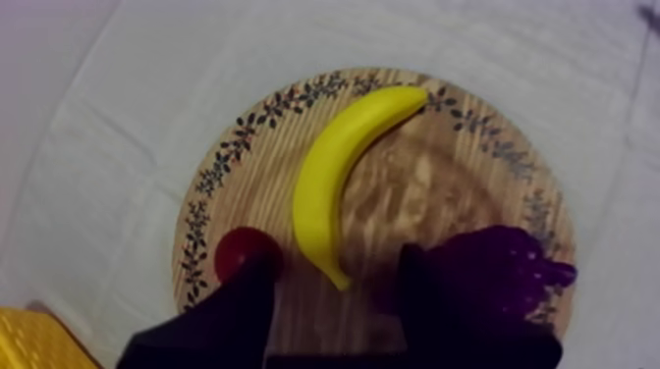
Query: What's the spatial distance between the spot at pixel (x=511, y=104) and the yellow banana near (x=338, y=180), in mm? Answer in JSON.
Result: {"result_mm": 160}
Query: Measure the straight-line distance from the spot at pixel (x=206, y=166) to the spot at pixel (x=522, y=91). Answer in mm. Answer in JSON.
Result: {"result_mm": 283}
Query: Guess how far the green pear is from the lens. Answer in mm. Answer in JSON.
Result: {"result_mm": null}
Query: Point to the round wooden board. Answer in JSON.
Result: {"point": [437, 186]}
